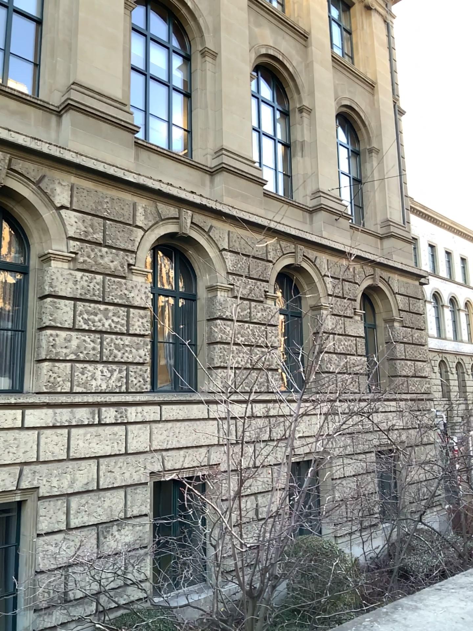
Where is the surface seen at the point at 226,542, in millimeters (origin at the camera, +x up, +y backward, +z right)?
(-911, -2041, -34)

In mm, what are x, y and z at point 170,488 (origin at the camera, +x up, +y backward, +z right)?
(-861, -2512, -314)

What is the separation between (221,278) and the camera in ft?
7.07

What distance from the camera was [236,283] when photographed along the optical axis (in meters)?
2.16

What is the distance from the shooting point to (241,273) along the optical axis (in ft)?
7.11

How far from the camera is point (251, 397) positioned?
194 cm

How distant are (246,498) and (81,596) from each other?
0.94 meters

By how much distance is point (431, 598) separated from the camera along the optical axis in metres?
1.99

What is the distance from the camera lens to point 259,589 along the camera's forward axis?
77.9 inches

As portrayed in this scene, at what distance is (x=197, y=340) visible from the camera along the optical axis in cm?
215

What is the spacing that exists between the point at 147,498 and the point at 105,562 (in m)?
0.32

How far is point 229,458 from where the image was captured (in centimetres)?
233

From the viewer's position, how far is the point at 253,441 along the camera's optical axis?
2055 millimetres

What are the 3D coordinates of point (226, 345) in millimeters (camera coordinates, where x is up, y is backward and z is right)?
(-149, -2146, -36)
